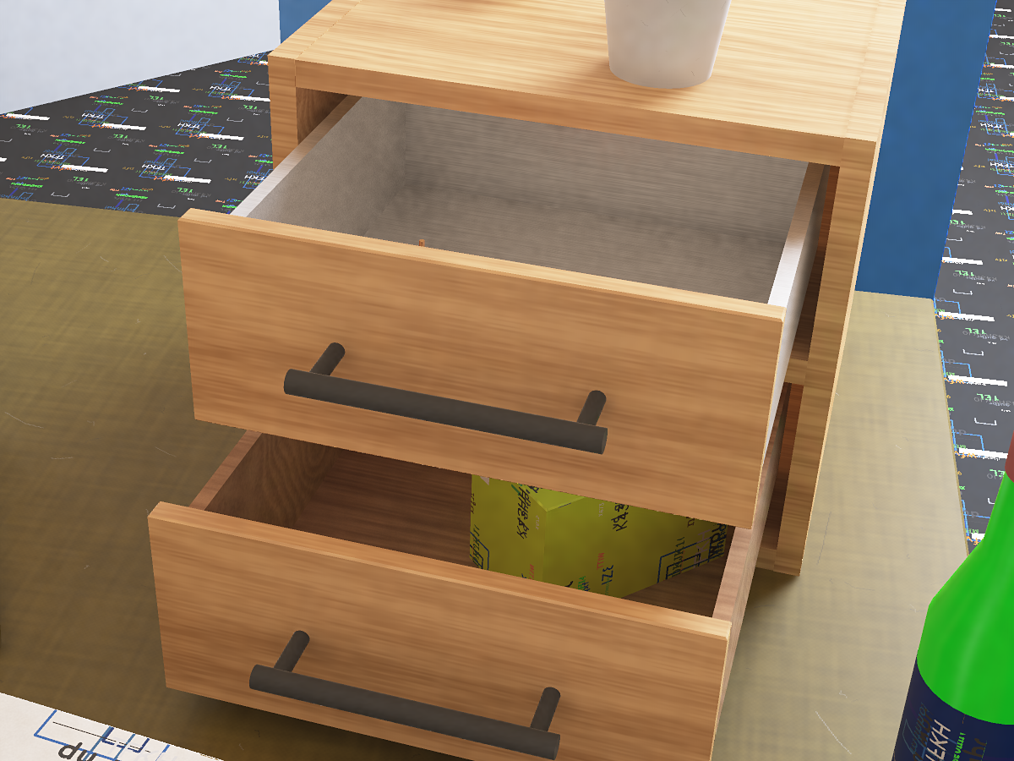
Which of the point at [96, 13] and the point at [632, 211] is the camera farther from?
the point at [96, 13]
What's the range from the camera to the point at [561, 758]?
69.6 cm
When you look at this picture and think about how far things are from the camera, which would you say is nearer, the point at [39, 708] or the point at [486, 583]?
the point at [39, 708]
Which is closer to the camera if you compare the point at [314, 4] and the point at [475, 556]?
the point at [475, 556]
